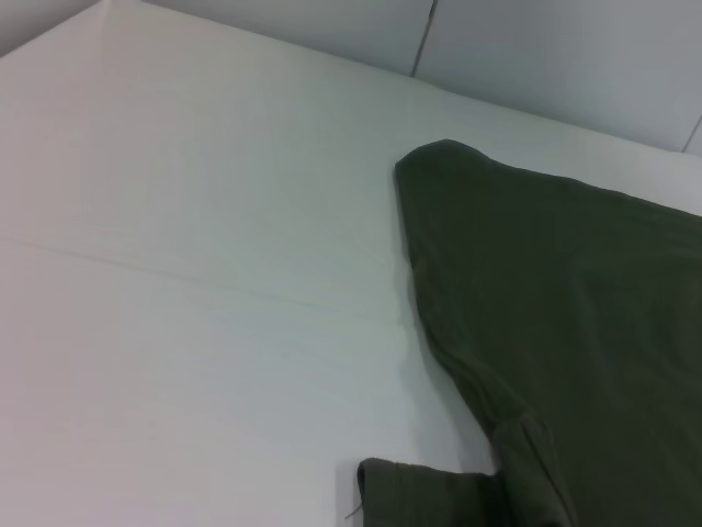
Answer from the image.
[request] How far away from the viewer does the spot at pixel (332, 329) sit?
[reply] ~33.1cm
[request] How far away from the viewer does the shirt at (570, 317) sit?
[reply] ~40.4cm
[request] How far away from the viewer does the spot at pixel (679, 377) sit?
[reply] ~38.0cm
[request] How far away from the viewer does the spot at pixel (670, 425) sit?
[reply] ~33.4cm
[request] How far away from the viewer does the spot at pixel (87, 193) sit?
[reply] ~38.3cm
